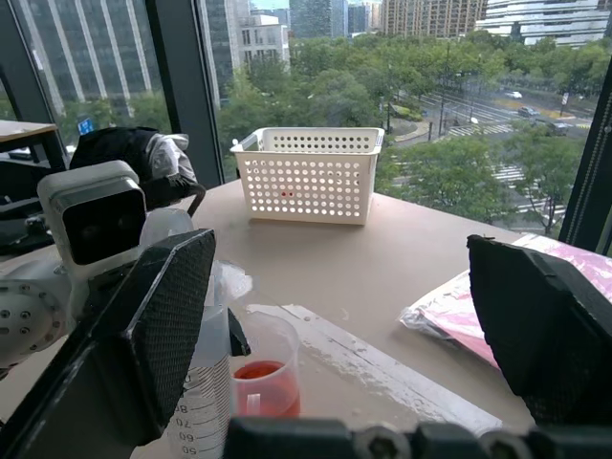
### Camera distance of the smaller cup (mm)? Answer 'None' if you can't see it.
300mm

